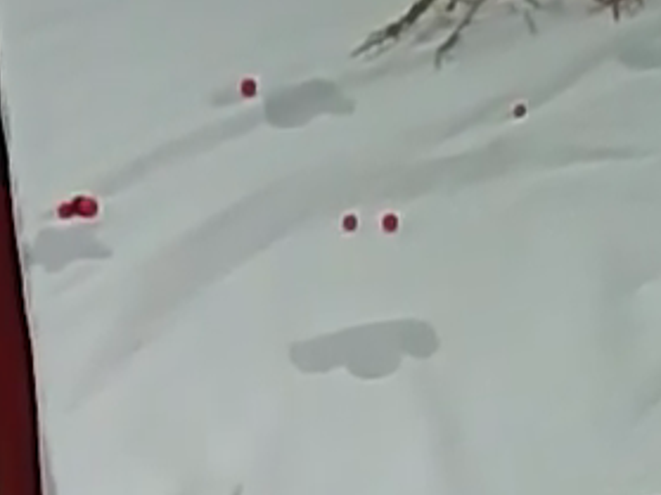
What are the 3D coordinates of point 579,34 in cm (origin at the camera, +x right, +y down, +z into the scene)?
(13.4, -11.5, 86.0)

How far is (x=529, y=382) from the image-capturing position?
601mm

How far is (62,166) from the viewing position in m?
0.770

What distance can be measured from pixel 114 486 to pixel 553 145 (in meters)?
0.288

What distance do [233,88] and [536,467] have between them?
33.6 cm

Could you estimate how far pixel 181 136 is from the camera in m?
0.792

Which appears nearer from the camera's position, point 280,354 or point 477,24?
point 280,354

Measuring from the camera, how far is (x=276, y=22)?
0.918 m

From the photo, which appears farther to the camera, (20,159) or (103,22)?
(103,22)

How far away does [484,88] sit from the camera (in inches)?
31.68

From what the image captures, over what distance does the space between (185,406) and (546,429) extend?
132 mm

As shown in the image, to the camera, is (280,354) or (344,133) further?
(344,133)

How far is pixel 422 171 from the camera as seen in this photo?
0.745 meters

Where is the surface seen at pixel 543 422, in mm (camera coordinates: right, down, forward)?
(77, 63, 577)

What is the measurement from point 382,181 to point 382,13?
162 millimetres

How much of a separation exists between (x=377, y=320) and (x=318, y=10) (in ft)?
0.997

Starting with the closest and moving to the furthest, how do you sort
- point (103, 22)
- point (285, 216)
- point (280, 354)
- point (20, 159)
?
point (280, 354) < point (285, 216) < point (20, 159) < point (103, 22)

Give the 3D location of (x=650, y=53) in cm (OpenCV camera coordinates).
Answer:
(16.7, -10.2, 83.2)

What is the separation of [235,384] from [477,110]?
0.238m

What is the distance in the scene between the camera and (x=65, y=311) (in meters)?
0.671

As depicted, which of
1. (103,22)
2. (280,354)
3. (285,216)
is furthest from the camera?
(103,22)

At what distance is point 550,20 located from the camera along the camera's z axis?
0.873m

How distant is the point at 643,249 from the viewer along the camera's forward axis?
0.667 metres
